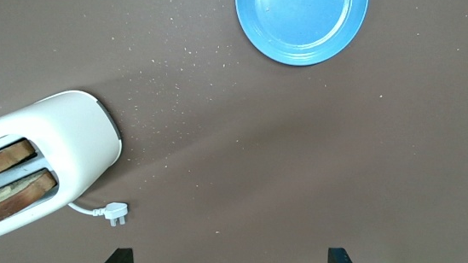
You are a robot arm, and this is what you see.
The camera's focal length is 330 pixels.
Is the white toaster closer to the left or right edge of the photo?
Answer: left
Tapping the white toaster on its left edge sends it which way, toward the centre or away from the centre of the image?
Answer: toward the centre
